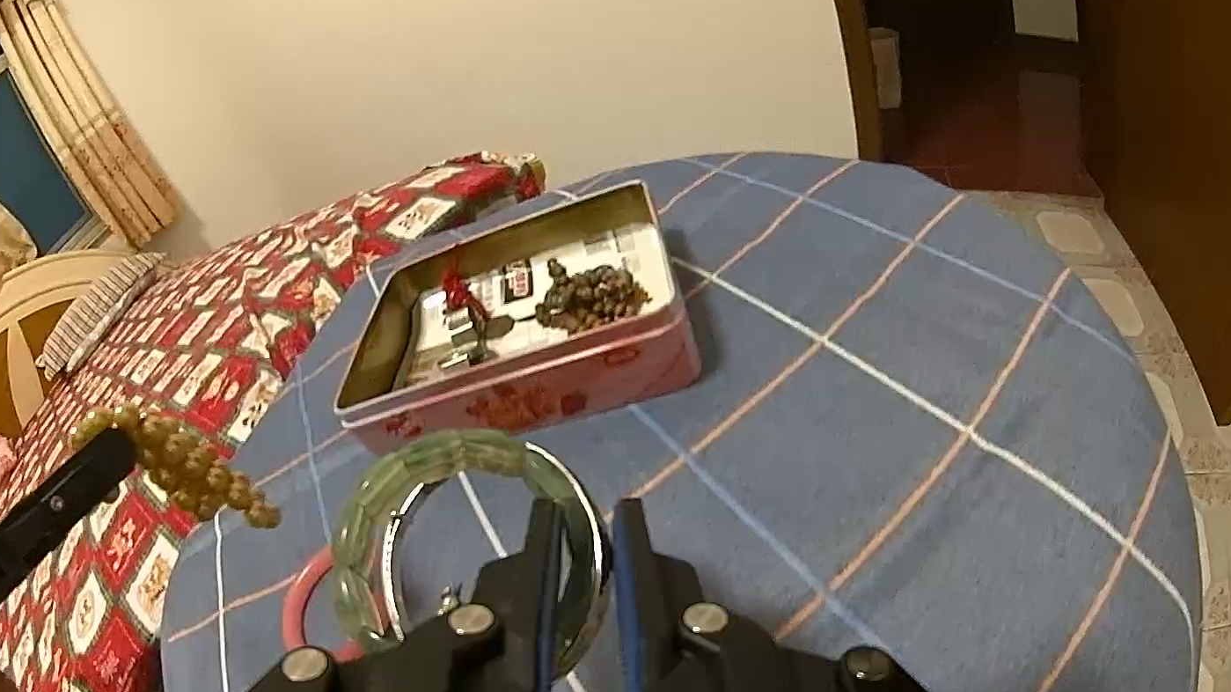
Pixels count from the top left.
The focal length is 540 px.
If only the right half of the picture were kept, would the part of the blue checked cloth at 918,452 be cropped out?
Answer: No.
Which half of the photo could be discarded by mistake without losing the part of the red patterned cover at 229,348, left or right?
Answer: Right.
